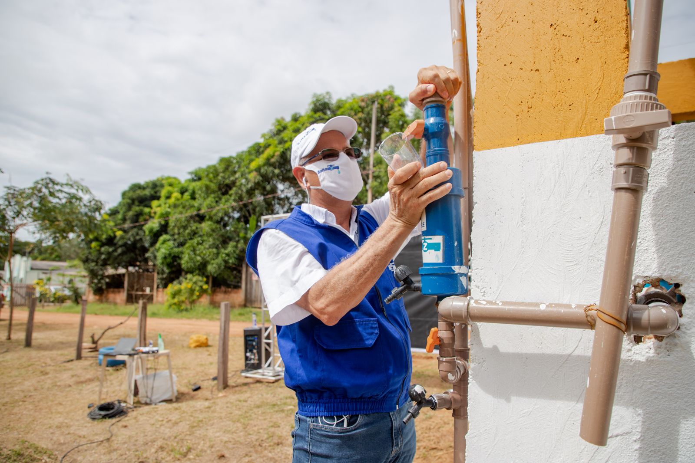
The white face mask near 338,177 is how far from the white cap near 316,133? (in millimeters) Around 150mm.
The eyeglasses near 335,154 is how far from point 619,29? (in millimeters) Around 805mm.
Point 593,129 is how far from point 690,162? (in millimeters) Around 172mm.
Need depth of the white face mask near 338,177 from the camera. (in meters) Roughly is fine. Depth: 1.49m.
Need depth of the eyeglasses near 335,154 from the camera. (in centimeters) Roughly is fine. I'd say 153cm.
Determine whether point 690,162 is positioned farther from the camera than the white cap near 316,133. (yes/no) No
